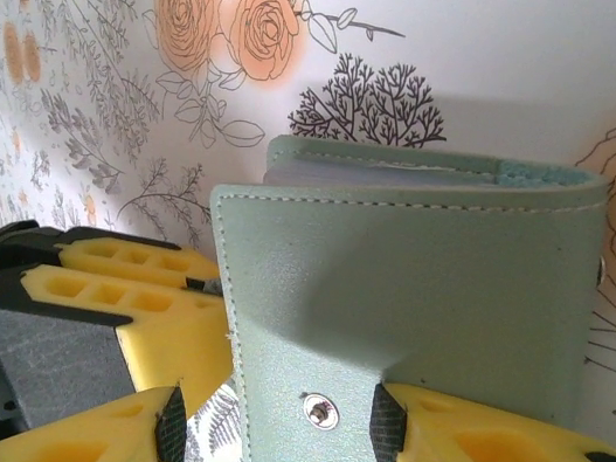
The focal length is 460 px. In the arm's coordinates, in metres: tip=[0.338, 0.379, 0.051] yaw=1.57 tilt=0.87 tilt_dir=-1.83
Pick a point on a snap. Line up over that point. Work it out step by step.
Snap: pixel (317, 412)
Spot straight below the gripper: (318, 385)
Error right in the picture ≈ -0.001 m
Error up in the picture ≈ -0.008 m
Picture right, in the arm's axes = (cos(yaw), sin(yaw)) = (cos(1.57), sin(1.57)) = (0.001, 1.000)
Picture up, in the arm's axes = (-sin(yaw), cos(yaw)) = (-1.000, 0.001)
Move = error right * picture right + error up * picture up = -0.001 * (0.001, 1.000) + (-0.008) * (-1.000, 0.001) = (0.008, -0.001) m
Target = tip + move = (0.338, 0.379) + (0.008, -0.001) = (0.346, 0.378) m
Length of the move = sqrt(0.008^2 + (-0.001)^2) = 0.008 m
Lined up before the move (within 0.02 m)? 0.008 < 0.02, so yes
